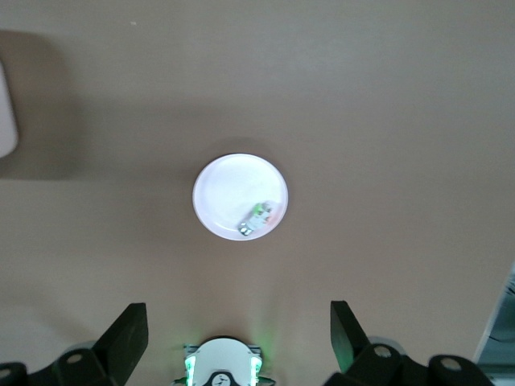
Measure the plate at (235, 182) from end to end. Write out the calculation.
True size ≈ 18.7 cm
Endpoints: (193, 197), (287, 197)
Apparent size = 287 − 193 = 94 px
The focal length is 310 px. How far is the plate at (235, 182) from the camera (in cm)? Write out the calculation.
Depth = focal length × true size ÷ apparent size = 310 × 18.7 ÷ 94 = 61.7 cm
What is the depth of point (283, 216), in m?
0.66
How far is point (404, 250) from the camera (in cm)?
70.2
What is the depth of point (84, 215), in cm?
63.5
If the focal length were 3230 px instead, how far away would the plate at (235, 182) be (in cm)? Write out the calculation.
Depth = focal length × true size ÷ apparent size = 3230 × 18.7 ÷ 94 = 642.6 cm
